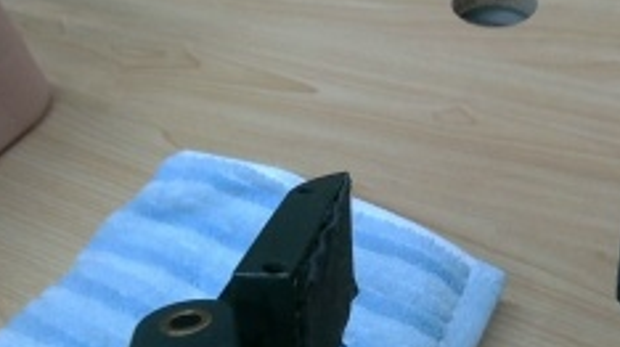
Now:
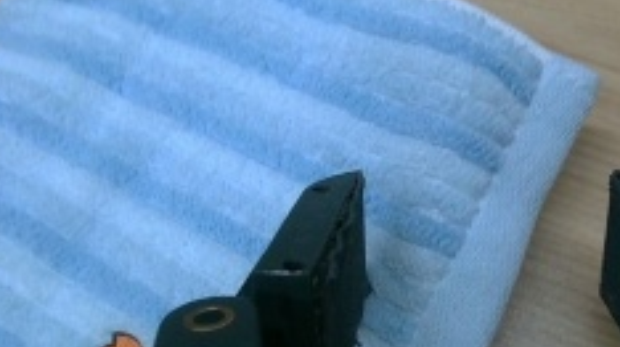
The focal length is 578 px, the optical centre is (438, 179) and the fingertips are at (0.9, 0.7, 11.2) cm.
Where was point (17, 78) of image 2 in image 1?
[132, 278]
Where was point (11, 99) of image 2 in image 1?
[129, 294]
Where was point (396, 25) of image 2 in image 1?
[378, 243]
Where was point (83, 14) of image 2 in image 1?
[171, 231]
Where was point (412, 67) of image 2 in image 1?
[389, 271]
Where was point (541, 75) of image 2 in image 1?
[469, 275]
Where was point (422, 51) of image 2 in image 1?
[395, 261]
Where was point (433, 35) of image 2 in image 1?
[402, 251]
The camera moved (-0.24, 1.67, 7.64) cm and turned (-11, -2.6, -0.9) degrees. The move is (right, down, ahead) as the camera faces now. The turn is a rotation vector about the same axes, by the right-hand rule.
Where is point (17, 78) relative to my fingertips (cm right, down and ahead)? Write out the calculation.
Match in image 1: (132, 278)
Lens distortion: small
Without the rotation = (132, 278) rotated by (11, 2.6, 0.9) degrees = (168, 161)
Parallax in x = 168 − 17 = 151 px
Pixels from centre = 168 − 438 = -270 px
Depth = (focal length × move right − pixels from centre × move ahead) / parallax = (578 × (-0.24) − (-270) × 7.64) / 151 = (-138.72 − (-2062.8)) / 151 = 1924.08 / 151 = 12.7 cm
Right of the camera ≈ -9.4 cm
Down from the camera ≈ -2.3 cm
From the fingertips = (right, down, depth) − fingertips = (-9.4, -2.3, 12.7) − (0.9, 0.7, 11.2) = (-10.3, -3.0, 1.5) cm
Would closing now pinch that exact spot? no
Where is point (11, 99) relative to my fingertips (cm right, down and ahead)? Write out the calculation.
Match in image 1: (129, 294)
Lens distortion: small
Without the rotation = (129, 294) rotated by (11, 2.6, 0.9) degrees = (166, 176)
Parallax in x = 166 − 11 = 155 px
Pixels from centre = 166 − 438 = -272 px
Depth = (focal length × move right − pixels from centre × move ahead) / parallax = (578 × (-0.24) − (-272) × 7.64) / 155 = (-138.72 − (-2078.08)) / 155 = 1939.36 / 155 = 12.5 cm
Right of the camera = (x − centre x) × depth / focal length = (11 − 438) × 12.5 / 578 = -9.2 cm
Down from the camera = (y − centre y) × depth / focal length = (99 − 179) × 12.5 / 578 = -1.7 cm
From the fingertips = (right, down, depth) − fingertips = (-9.2, -1.7, 12.5) − (0.9, 0.7, 11.2) = (-10.1, -2.4, 1.3) cm
Would closing now pinch that exact spot? no
